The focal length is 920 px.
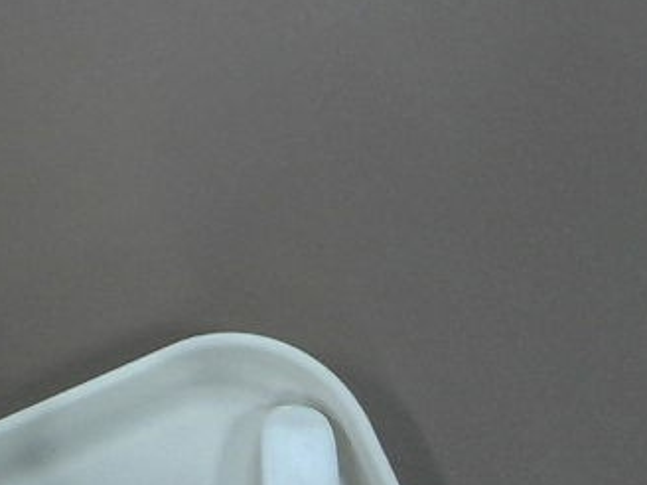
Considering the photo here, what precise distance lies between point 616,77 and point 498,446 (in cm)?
10.6

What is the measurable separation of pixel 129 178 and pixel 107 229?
14 mm

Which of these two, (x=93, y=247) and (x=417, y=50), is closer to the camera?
(x=93, y=247)

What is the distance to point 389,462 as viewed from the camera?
0.225m

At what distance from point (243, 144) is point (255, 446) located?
0.075m

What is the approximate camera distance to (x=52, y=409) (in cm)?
20.6

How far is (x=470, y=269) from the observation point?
23.9 cm

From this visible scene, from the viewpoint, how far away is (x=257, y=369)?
8.53 inches

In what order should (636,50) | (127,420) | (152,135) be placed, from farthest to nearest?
(636,50)
(152,135)
(127,420)

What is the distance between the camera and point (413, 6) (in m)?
0.254

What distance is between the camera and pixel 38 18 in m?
0.235

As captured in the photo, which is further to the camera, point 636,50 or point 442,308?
point 636,50

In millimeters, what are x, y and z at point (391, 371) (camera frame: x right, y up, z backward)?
(16, -31, -230)

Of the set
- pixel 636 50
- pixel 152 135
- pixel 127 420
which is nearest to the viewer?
pixel 127 420

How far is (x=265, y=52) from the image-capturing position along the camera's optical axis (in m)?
0.244

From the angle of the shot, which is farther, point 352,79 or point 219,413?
point 352,79

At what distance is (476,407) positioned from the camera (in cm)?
23.1

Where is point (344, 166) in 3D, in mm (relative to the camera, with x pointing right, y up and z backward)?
(5, 20, -240)

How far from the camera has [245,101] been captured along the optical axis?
0.786ft

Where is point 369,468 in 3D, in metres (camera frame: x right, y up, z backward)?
(0.010, -0.051, -0.214)

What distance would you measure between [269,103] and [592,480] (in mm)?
122

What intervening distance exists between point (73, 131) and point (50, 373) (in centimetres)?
6.1

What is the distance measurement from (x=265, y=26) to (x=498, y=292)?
93 mm
